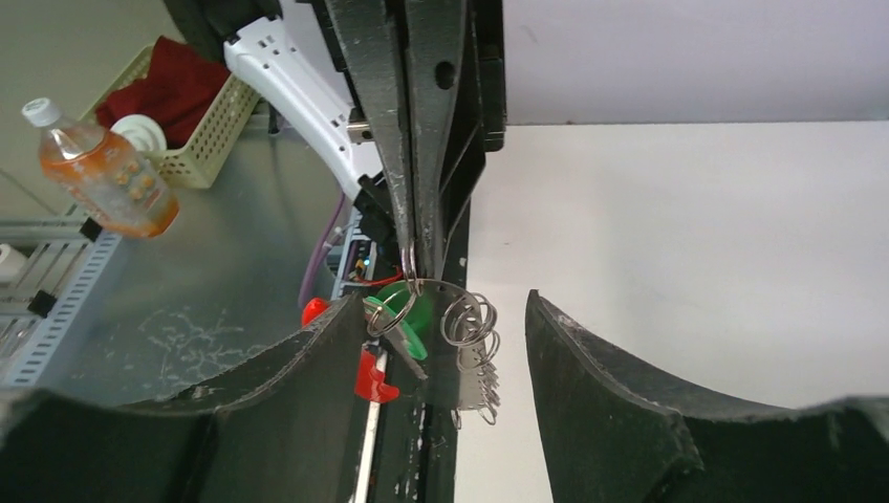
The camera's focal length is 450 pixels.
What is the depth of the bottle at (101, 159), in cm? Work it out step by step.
Actual size ≈ 9.3 cm
Edges: (71, 194), (122, 137)
Size in pixels = √((122 − 71)² + (194 − 137)²) = 76 px
Depth = focal length × actual size ÷ size in pixels = 450 × 9.3 ÷ 76 = 55.1 cm
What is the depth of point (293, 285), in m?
0.574
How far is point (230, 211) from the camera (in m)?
0.656
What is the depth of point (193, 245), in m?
0.623
